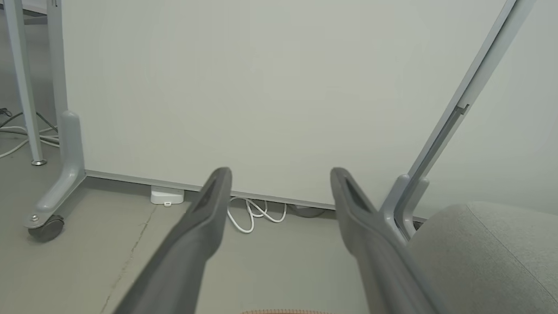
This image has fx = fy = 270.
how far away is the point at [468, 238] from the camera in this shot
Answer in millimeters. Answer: Approx. 516 mm
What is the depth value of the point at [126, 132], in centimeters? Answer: Approx. 69.3 cm
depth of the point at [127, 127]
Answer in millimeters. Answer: Approx. 687 mm
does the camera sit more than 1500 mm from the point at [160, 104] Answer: Nope
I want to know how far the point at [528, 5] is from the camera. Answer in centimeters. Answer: Approx. 58.2 cm
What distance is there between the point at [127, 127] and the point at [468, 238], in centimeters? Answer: Approx. 82.4 cm
